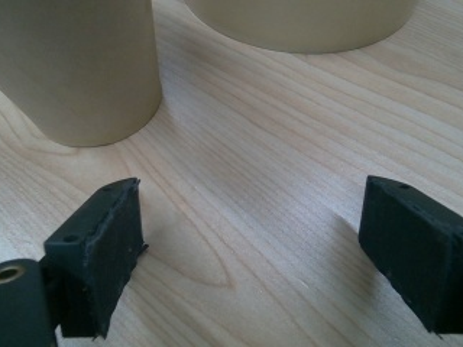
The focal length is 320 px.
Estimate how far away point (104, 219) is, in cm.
6.9
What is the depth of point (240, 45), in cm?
15.1
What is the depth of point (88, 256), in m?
0.060
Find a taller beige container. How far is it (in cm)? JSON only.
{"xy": [288, 25], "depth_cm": 13.6}
